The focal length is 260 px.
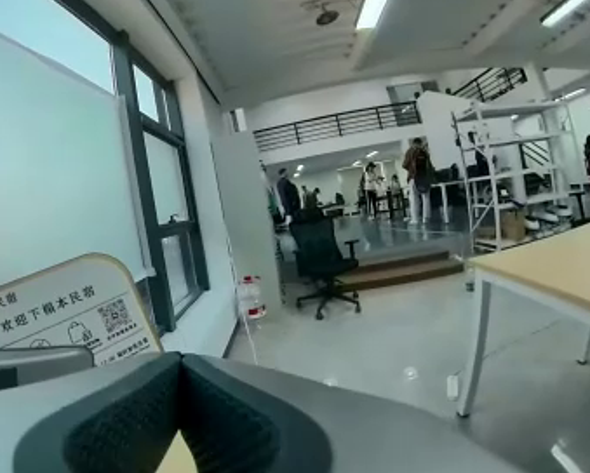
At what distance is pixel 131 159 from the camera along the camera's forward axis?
1.371 metres

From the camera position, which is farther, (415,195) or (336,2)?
(415,195)

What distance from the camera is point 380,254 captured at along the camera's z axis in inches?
138.04

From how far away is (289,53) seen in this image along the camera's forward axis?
2.827 metres

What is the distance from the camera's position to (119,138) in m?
1.303

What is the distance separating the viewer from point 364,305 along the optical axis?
270.9 centimetres

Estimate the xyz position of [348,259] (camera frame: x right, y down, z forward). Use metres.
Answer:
(0.538, 0.230, 2.758)

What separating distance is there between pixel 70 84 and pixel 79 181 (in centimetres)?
54.4

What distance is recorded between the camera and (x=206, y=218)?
7.699 ft

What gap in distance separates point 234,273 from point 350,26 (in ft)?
9.475

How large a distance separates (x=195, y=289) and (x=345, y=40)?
324.7 cm

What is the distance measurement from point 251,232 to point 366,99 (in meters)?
3.926

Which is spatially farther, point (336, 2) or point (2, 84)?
point (336, 2)

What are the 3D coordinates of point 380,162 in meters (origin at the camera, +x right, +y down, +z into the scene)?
(1.662, -1.360, 5.177)

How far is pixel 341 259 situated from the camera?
2.836 metres

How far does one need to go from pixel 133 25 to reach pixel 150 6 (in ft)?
0.618

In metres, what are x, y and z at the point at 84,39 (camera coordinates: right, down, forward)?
(-1.160, -1.264, 1.006)

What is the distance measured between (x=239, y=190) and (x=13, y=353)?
237.0cm

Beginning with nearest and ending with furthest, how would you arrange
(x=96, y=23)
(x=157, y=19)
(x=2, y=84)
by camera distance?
(x=2, y=84)
(x=96, y=23)
(x=157, y=19)

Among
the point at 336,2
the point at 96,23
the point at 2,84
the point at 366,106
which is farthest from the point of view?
the point at 366,106

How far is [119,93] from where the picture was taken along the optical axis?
1.322 m

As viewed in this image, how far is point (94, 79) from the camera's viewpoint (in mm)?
1114

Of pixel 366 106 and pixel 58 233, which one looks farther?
pixel 366 106
